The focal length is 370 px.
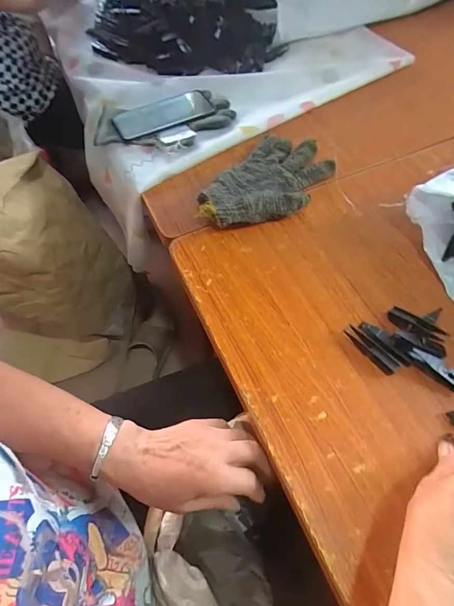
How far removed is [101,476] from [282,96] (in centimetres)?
65.3

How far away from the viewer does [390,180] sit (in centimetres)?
56.0

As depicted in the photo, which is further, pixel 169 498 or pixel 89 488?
pixel 89 488

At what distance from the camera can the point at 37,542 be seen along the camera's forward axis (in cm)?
24.7

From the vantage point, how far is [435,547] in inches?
10.06

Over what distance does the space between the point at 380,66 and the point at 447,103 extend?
0.449ft

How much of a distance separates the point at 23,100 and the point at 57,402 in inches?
29.20

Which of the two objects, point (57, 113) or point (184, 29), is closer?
point (184, 29)

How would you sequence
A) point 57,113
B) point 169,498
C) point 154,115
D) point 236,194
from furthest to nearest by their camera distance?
point 57,113 → point 154,115 → point 236,194 → point 169,498

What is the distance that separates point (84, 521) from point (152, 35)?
790 mm

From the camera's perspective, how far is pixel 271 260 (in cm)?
47.6

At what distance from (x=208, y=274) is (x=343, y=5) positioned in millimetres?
669

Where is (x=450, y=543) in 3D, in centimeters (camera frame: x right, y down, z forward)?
(15.3, 16.5, 25.4)

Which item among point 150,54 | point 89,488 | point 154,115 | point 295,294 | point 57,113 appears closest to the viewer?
point 89,488

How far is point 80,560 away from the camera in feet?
0.955

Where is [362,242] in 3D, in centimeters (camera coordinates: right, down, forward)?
(17.7, -7.8, 48.4)

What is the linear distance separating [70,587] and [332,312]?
1.147 feet

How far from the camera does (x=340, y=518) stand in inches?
13.13

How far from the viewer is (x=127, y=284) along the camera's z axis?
0.899 meters

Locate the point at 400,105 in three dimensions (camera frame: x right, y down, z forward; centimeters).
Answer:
(28.8, -32.8, 61.6)

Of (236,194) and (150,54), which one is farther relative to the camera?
(150,54)

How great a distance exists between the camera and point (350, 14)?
754 millimetres

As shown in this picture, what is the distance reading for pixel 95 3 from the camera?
798 millimetres
